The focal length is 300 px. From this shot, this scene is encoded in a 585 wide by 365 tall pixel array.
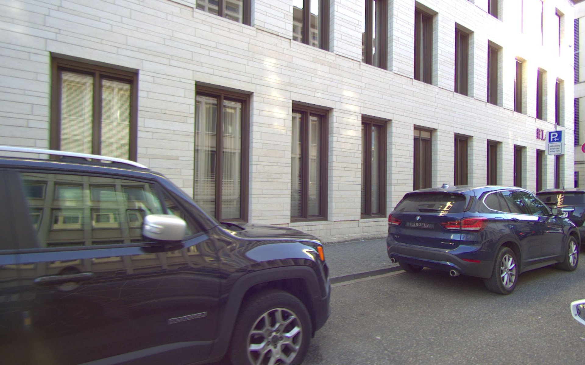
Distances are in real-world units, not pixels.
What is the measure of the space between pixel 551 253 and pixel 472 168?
7.31 m

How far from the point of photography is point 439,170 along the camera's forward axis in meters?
11.0

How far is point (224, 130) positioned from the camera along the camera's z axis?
23.8 ft

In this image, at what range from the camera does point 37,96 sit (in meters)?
4.97

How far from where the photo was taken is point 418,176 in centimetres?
1111

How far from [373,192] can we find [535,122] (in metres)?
11.5

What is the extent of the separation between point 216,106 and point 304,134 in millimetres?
2450

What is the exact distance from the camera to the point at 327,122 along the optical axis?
8449mm

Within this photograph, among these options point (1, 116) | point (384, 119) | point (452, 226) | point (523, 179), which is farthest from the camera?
point (523, 179)

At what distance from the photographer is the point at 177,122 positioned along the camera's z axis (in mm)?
6123

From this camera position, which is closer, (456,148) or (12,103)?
(12,103)

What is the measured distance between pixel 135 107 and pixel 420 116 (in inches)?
344

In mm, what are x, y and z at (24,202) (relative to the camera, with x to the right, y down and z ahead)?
(-1547, 100, 1719)

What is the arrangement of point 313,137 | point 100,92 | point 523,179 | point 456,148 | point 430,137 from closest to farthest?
1. point 100,92
2. point 313,137
3. point 430,137
4. point 456,148
5. point 523,179

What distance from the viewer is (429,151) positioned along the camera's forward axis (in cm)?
1094

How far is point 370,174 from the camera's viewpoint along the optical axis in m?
9.85

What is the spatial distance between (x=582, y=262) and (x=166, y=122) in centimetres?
903

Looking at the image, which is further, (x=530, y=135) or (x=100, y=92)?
(x=530, y=135)

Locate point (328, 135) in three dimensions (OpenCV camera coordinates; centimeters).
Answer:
(95, -133, 837)

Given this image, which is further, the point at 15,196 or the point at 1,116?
the point at 1,116

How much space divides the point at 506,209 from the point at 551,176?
626 inches

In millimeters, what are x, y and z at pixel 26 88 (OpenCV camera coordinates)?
(-4355, -1516, 4880)

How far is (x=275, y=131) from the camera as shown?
24.0 ft
